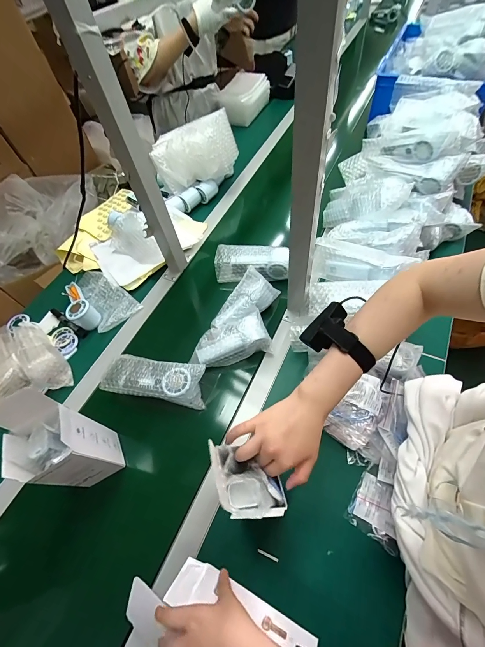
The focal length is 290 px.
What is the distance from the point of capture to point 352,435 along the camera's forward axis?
1.650 ft

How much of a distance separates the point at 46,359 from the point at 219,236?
2.270 ft

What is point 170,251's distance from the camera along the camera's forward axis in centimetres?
73.3

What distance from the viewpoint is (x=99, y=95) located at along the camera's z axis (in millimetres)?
449

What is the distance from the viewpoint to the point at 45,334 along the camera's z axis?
0.717 m

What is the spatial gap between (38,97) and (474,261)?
191.2cm

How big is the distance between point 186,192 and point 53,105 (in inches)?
44.63

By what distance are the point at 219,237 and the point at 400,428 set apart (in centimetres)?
83.6

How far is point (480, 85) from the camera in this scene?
0.730 metres

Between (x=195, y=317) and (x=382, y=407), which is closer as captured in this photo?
(x=382, y=407)

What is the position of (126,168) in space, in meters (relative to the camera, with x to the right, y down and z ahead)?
(-0.218, -0.290, 0.551)

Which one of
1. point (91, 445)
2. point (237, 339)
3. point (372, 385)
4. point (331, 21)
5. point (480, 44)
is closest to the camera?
point (331, 21)

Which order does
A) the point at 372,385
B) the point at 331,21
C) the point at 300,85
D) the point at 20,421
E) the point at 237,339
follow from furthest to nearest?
the point at 237,339, the point at 372,385, the point at 20,421, the point at 300,85, the point at 331,21

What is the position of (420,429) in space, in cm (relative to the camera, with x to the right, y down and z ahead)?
(25.4, 15.1, 41.8)

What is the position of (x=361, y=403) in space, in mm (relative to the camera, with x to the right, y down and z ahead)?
(209, 141, 518)

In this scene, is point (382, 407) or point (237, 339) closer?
point (382, 407)

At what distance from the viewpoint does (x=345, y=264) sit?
0.619m

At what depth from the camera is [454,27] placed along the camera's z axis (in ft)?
2.714

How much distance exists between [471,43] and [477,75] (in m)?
0.084

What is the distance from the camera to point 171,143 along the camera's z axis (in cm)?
80.3

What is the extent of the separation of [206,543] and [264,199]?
1.423 m

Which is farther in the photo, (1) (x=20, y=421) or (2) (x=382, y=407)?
(2) (x=382, y=407)

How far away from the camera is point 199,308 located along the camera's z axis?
3.044 ft
